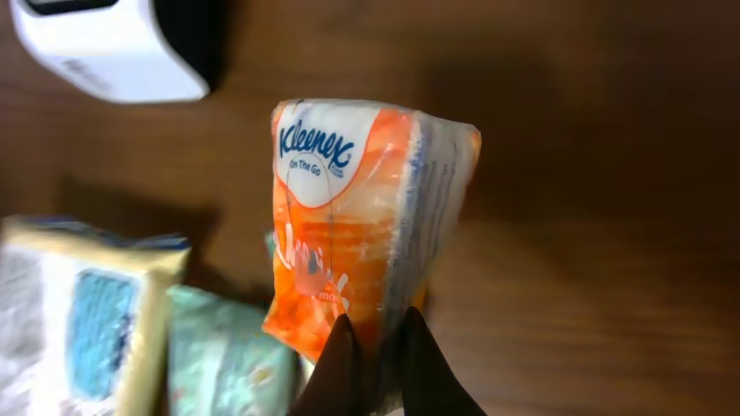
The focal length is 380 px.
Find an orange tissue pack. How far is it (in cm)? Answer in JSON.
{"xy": [359, 220], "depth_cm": 8.2}
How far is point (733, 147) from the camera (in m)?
0.161
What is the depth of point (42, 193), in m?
0.263
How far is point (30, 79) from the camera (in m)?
0.280
